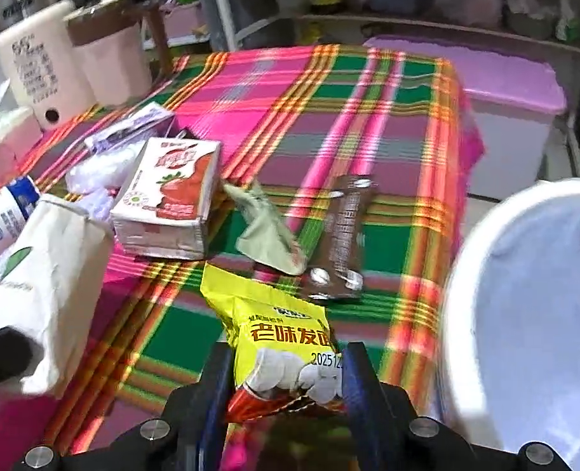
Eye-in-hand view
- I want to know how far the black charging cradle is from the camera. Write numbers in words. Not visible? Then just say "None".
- None
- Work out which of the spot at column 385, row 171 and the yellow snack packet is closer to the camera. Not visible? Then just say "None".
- The yellow snack packet.
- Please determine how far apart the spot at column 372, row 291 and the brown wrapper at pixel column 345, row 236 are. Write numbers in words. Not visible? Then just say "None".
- Three centimetres.
